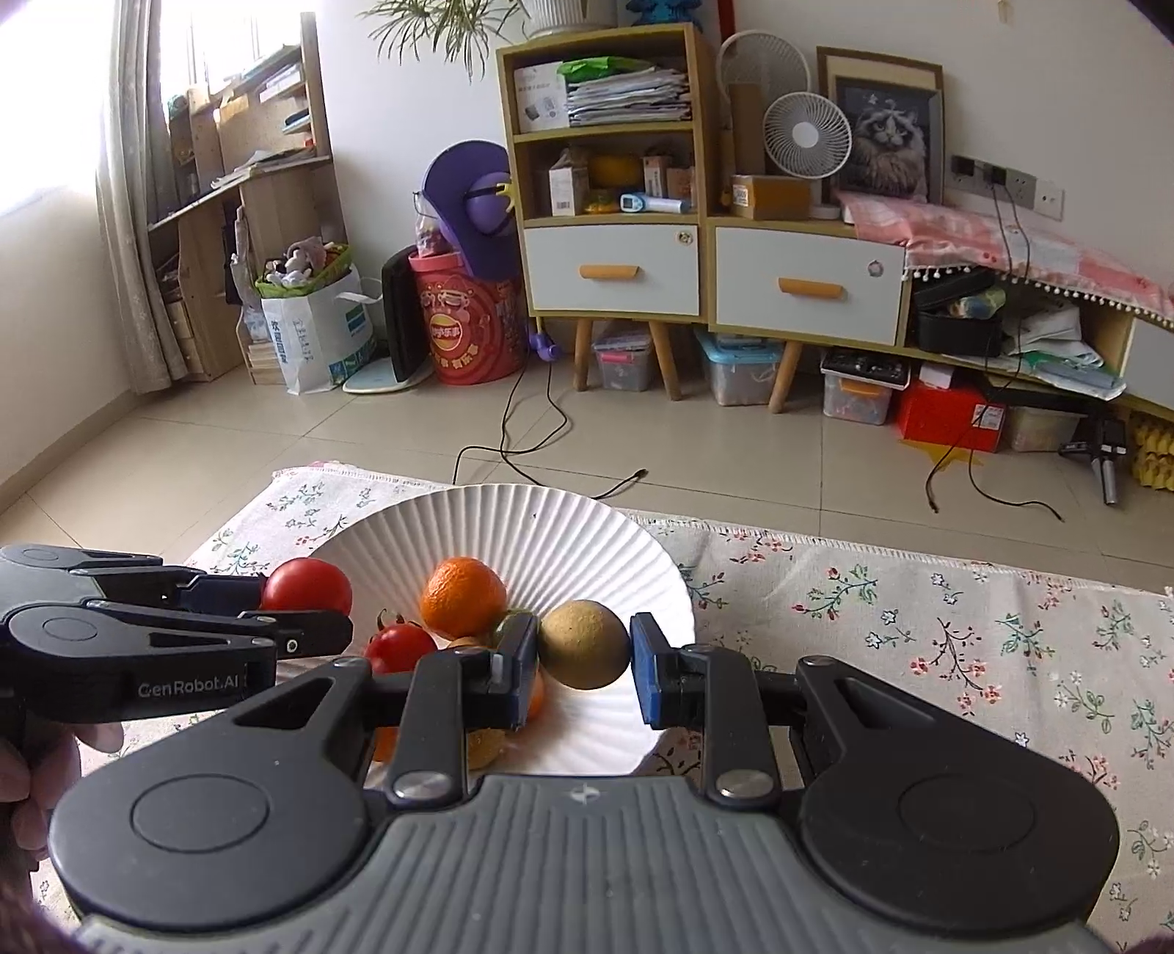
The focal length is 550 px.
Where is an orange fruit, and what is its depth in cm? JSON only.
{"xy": [462, 601], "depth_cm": 23.3}
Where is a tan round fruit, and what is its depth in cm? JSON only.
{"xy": [585, 647], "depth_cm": 12.3}
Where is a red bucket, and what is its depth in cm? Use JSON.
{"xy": [475, 323], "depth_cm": 121.9}
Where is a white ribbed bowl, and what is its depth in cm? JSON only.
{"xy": [556, 548], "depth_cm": 27.5}
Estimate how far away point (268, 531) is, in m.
0.36
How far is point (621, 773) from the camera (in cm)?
16.1
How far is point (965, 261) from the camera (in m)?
0.71
